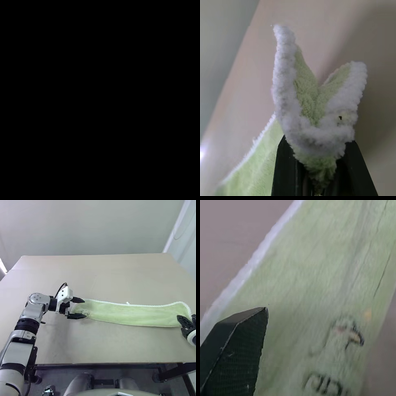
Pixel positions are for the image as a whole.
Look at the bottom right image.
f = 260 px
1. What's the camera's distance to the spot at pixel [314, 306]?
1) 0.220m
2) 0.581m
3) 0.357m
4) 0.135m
4) 0.135m
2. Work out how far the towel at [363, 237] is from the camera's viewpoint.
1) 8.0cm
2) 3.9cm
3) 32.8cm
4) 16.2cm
4) 16.2cm
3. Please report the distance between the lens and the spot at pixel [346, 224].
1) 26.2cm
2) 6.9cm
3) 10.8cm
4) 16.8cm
4) 16.8cm
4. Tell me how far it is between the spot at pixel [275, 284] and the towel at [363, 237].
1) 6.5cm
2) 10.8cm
1) 6.5cm
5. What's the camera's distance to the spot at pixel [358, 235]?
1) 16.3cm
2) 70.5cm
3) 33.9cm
1) 16.3cm
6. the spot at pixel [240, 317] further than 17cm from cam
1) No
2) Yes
1) No
